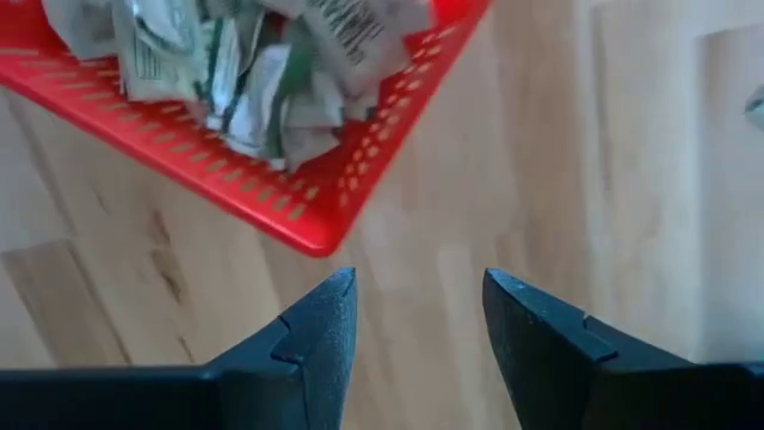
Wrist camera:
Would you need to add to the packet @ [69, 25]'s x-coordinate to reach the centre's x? yes
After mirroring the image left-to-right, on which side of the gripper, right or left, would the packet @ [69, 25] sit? right
